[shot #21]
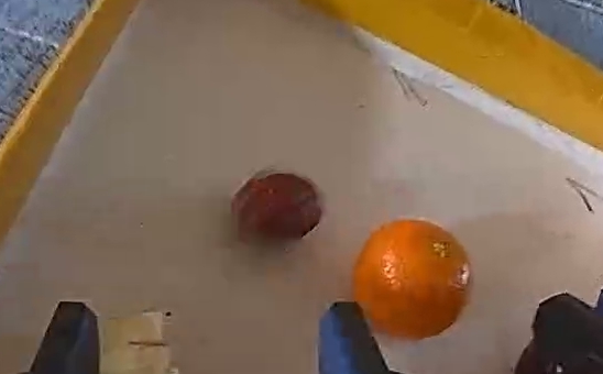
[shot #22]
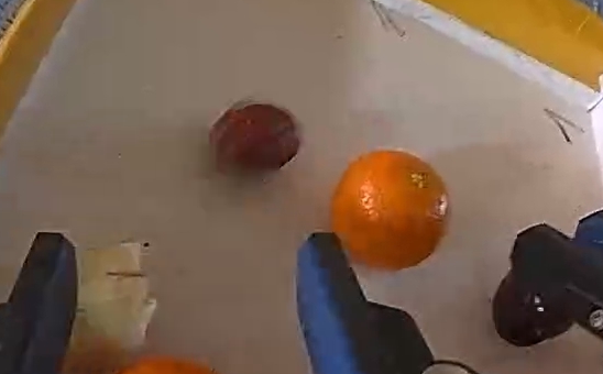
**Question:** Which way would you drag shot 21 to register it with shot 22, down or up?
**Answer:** Up.

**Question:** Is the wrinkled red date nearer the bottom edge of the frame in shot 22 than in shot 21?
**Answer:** No.

